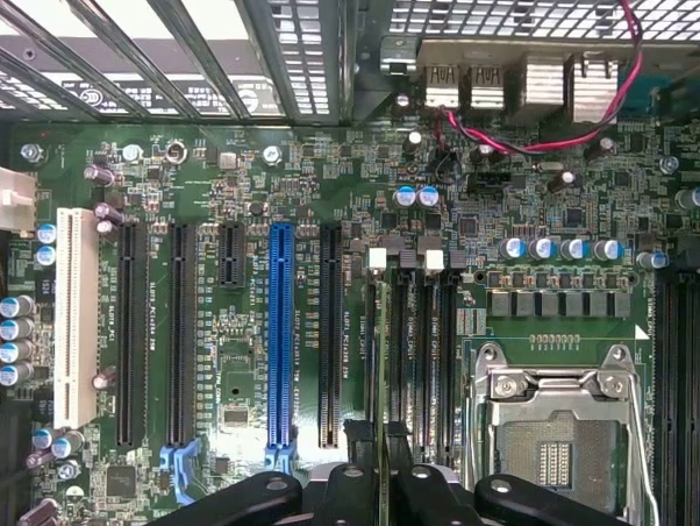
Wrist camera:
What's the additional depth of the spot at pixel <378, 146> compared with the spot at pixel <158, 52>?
The distance from the camera to the spot at pixel <378, 146> exceeds that to the spot at pixel <158, 52> by 6.1 centimeters.
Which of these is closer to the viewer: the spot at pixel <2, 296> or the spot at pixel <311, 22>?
Of the two, the spot at pixel <2, 296> and the spot at pixel <311, 22>, the one nearest the camera is the spot at pixel <311, 22>.
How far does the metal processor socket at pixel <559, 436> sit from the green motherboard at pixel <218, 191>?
From the green motherboard at pixel <218, 191> to the metal processor socket at pixel <559, 436> it is 17.7 centimeters.
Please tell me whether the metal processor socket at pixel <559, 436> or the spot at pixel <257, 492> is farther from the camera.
Between the spot at pixel <257, 492> and the metal processor socket at pixel <559, 436>, the one that lies farther from the camera is the metal processor socket at pixel <559, 436>.
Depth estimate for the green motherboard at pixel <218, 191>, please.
The green motherboard at pixel <218, 191> has a depth from the camera of 19.3 centimeters.
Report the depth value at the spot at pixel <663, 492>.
Measured from the camera, the spot at pixel <663, 492> is 19.2 centimeters away.
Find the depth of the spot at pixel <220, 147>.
The range from the camera to the spot at pixel <220, 147> is 19.3 centimeters.
